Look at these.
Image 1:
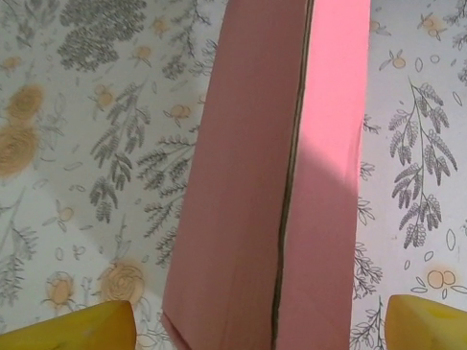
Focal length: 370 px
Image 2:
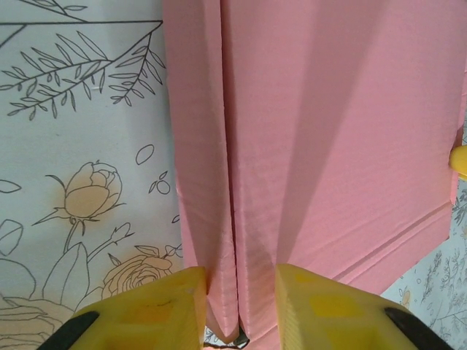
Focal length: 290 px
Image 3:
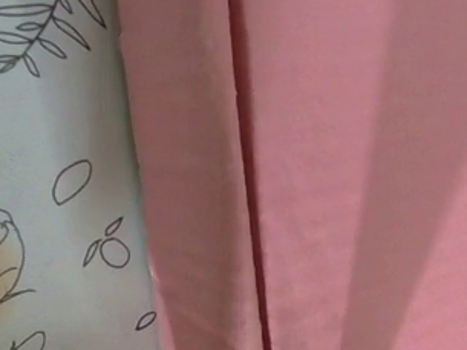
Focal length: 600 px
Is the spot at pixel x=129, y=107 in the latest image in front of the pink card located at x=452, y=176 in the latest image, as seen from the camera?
Yes
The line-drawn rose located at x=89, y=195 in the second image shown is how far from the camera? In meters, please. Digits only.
0.091
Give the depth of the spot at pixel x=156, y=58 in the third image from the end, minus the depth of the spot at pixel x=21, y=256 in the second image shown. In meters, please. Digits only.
0.206
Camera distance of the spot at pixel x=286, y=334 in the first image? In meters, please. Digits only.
0.072
